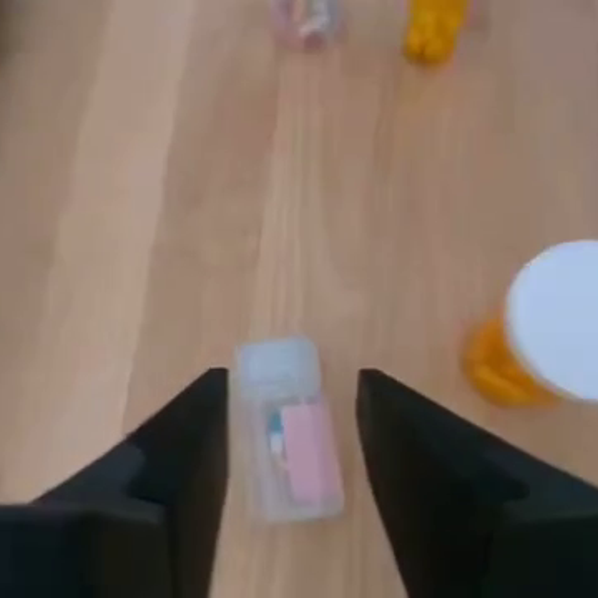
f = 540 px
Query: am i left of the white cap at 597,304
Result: yes
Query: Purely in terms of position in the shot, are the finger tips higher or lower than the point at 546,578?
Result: higher
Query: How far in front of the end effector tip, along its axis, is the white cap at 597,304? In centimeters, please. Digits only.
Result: 3.6
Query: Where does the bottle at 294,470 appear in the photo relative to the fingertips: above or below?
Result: below
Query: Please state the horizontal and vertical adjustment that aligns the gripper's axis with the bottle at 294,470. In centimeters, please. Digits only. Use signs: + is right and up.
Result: [1.0, -7.2]
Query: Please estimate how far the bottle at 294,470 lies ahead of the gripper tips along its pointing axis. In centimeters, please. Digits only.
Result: 7.2
